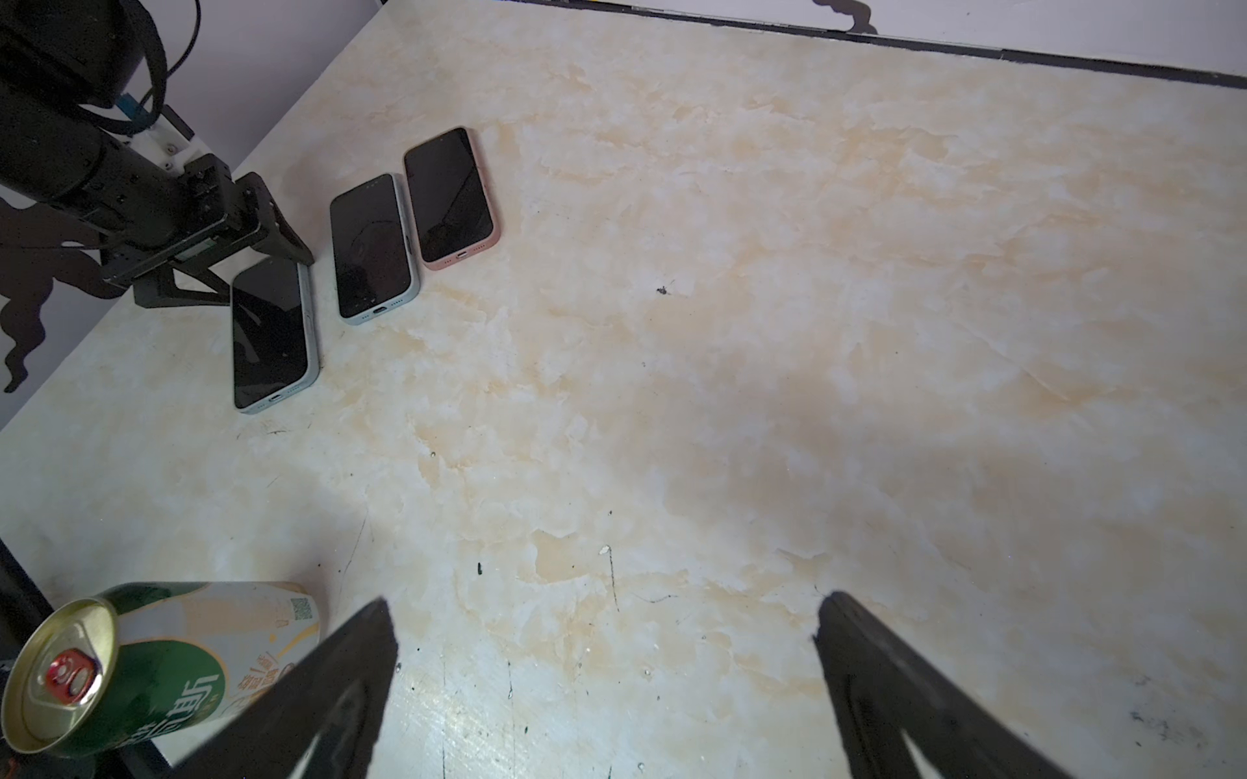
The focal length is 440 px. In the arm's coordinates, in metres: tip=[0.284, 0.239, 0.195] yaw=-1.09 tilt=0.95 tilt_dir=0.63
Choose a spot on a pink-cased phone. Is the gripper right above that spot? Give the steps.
Pink-cased phone: pixel (487, 241)
Going straight down, the gripper lands at: (670, 619)
Gap right in the picture ≈ -0.144 m
Gap up in the picture ≈ 0.273 m
Picture right, in the arm's axes = (cos(yaw), sin(yaw)) = (cos(-1.09), sin(-1.09)) = (0.462, -0.887)
Picture up, in the arm's axes = (-sin(yaw), cos(yaw)) = (0.887, 0.462)
Move = gap right · picture right + gap up · picture up = -0.144 · (0.462, -0.887) + 0.273 · (0.887, 0.462) = (0.176, 0.254) m
New position = tip + move = (0.284, 0.239) + (0.176, 0.254) = (0.460, 0.493) m
Length of the move = √(0.176² + 0.254²) = 0.309 m
Lined up (within 0.02 m)? 0.309 ≥ 0.02, so no
